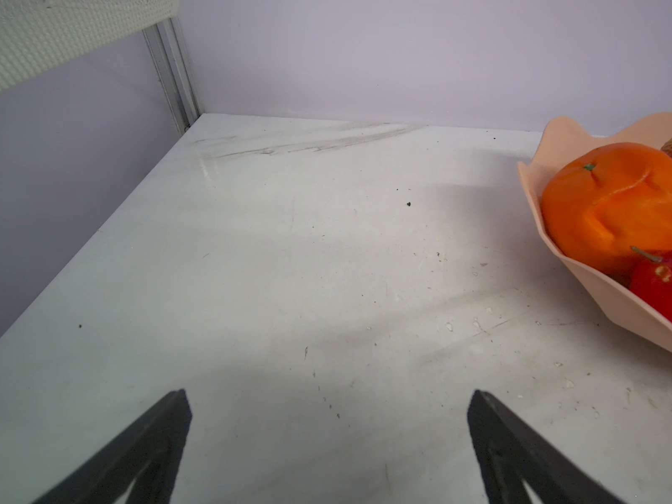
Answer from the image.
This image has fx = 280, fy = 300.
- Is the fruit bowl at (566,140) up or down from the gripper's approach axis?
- up
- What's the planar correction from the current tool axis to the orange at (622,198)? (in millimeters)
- right by 162 millimeters and up by 41 millimeters
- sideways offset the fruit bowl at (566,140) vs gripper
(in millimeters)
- right by 200 millimeters
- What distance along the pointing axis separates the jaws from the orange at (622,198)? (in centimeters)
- roughly 8.8 centimeters
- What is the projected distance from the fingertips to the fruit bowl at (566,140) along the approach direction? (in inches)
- roughly 7.3 inches
